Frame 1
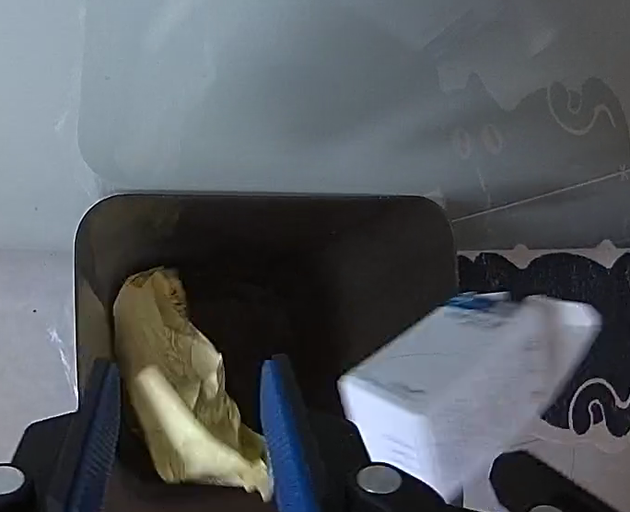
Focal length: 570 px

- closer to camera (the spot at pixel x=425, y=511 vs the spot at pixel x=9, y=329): spot at pixel x=425, y=511
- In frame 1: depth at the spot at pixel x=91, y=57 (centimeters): 11.5
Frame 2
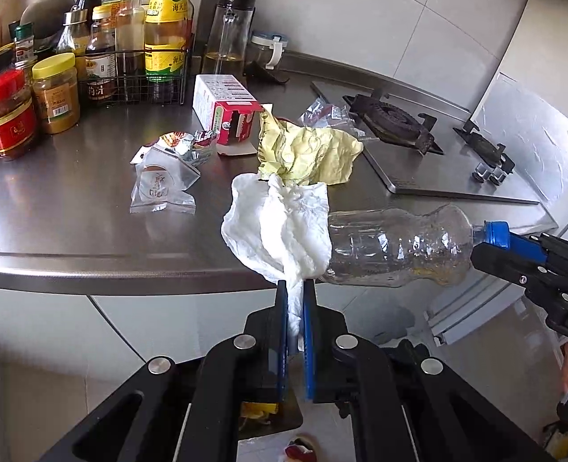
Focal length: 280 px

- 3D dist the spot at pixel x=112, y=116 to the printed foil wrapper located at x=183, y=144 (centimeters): 21.8
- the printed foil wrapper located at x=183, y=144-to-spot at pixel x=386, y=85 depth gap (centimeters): 48.4
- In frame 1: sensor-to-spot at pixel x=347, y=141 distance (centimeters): 19.8
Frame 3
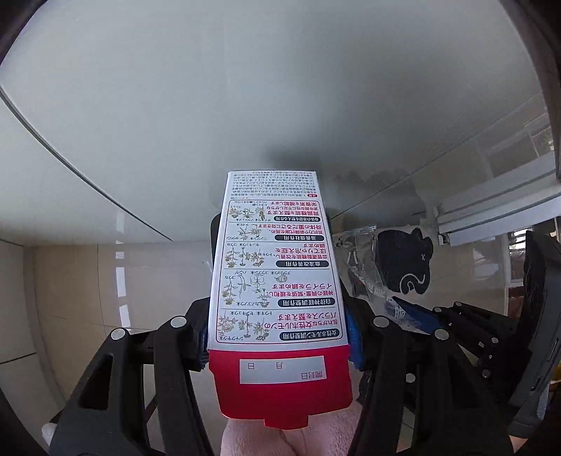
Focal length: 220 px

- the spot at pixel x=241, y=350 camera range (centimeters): 6.9
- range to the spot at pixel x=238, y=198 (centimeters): 11.6
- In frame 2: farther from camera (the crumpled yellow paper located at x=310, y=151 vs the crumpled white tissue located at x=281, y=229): crumpled yellow paper
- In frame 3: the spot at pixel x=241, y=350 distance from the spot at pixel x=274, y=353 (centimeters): 1.2
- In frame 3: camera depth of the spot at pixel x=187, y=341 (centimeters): 6.8
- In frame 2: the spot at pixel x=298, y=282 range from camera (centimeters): 11.4
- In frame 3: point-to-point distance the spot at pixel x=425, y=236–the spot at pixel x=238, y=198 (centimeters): 105.0
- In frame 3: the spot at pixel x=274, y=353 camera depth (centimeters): 6.9
